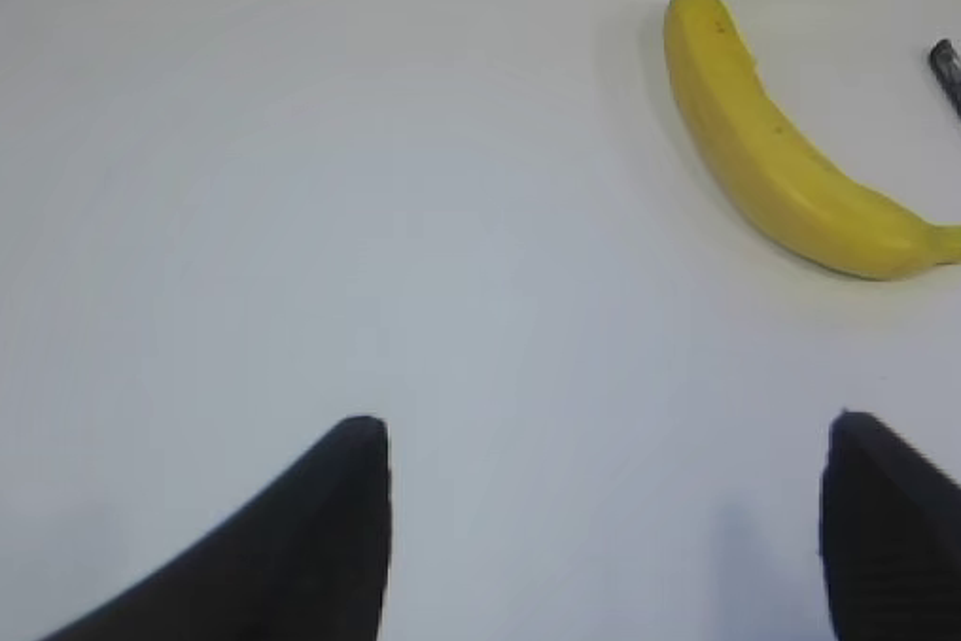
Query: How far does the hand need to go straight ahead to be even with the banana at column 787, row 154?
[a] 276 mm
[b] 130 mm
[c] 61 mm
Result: a
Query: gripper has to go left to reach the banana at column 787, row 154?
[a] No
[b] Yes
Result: a
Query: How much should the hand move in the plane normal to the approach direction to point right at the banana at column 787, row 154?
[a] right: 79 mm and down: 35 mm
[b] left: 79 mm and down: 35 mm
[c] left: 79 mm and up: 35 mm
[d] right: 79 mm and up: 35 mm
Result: a
